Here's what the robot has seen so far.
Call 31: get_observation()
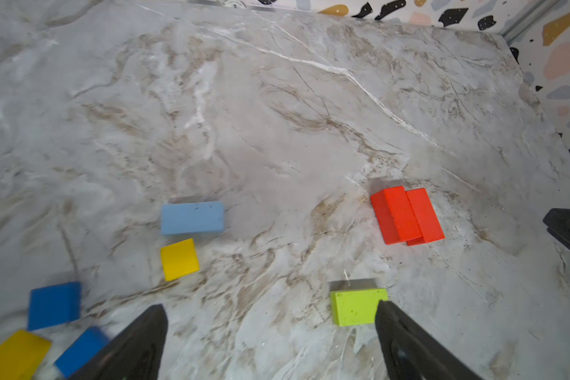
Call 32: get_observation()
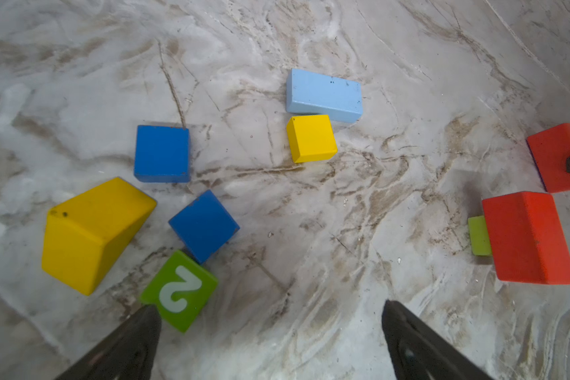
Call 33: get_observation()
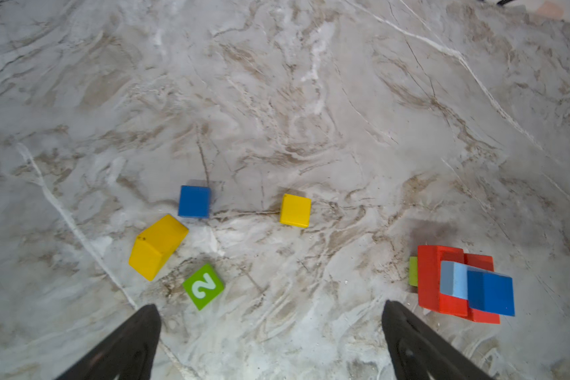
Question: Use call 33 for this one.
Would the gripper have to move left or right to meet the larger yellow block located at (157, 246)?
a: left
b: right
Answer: a

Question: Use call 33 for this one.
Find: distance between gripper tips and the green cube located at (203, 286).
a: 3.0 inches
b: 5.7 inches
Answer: b

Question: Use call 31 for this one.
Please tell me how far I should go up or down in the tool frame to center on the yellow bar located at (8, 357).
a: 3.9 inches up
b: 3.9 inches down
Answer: b

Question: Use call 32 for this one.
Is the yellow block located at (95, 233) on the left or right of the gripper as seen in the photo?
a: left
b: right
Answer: a

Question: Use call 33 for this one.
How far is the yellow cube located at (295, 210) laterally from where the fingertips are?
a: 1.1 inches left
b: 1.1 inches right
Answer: b

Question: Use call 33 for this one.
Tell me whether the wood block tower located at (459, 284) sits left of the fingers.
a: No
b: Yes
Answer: a

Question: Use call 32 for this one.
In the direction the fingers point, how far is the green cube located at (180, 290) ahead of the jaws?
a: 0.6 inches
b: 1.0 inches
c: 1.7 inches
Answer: b

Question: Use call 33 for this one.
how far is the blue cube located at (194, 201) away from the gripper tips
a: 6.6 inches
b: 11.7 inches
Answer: a

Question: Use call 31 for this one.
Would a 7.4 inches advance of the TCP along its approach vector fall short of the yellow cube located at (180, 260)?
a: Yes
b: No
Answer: b

